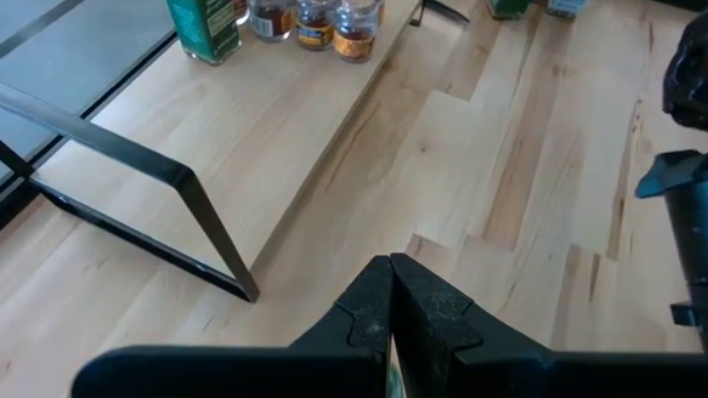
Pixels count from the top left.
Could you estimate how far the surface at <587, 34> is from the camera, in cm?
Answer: 52.2 cm
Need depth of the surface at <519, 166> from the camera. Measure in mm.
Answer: 398 mm
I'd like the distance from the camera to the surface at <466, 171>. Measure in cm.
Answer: 39.0 cm
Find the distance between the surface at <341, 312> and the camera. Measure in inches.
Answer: 2.8 in
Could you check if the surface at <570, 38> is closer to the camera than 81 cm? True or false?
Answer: True
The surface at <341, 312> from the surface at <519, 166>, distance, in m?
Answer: 0.372 m
